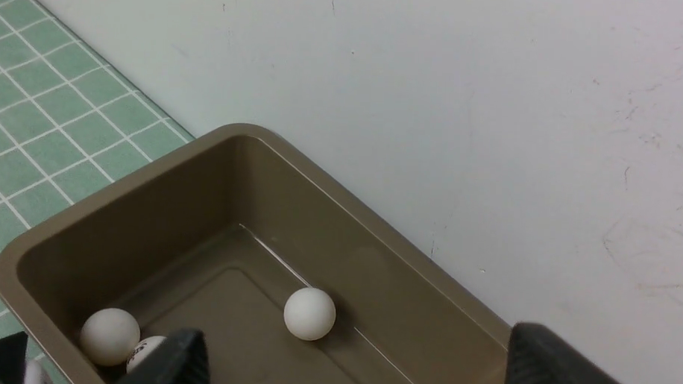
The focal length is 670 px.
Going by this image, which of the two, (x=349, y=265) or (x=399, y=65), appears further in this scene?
(x=349, y=265)

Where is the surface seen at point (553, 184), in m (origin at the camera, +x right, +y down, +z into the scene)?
(0.119, -0.004, 0.382)

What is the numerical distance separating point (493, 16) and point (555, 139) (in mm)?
74

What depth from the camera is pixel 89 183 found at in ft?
1.959

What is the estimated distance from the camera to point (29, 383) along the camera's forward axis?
246mm

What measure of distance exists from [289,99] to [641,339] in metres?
0.292

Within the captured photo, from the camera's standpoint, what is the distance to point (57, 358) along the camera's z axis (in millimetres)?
392

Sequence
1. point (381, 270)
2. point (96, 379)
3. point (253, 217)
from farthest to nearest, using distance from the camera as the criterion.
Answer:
point (253, 217), point (381, 270), point (96, 379)

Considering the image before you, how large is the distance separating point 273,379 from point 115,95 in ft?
1.124

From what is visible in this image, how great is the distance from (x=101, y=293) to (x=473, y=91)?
1.029 ft

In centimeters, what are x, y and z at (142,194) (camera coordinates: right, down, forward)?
(-14.4, 0.2, 49.1)

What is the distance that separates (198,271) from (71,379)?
176mm

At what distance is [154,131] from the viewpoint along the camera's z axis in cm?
65.6

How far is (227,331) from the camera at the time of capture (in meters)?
0.522

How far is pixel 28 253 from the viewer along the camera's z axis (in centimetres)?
43.6

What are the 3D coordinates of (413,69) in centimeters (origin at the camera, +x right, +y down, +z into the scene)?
(4.4, -7.4, 41.2)

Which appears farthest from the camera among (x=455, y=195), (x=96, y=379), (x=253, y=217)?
(x=253, y=217)

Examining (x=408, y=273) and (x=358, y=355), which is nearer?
(x=408, y=273)

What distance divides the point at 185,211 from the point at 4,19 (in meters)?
0.360

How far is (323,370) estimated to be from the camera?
1.692ft

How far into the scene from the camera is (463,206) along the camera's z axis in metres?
0.444

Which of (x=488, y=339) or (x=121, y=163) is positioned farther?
(x=121, y=163)

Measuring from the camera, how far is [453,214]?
45.5cm
